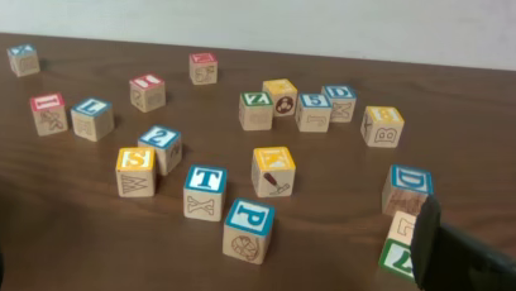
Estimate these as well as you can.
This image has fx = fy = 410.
If this photo were mirrored left to right, would the yellow block at <137, 158> end up on the left half?
No
If this photo were mirrored by mistake, on which side of the cube at <249, 219> would the yellow block at <137, 158> appear, left or right?
Right
If rows were numbered upward starting from the bottom edge, which of the yellow block at <137, 158> or the cube at <249, 219> would be in a higher-numbered row?
The yellow block
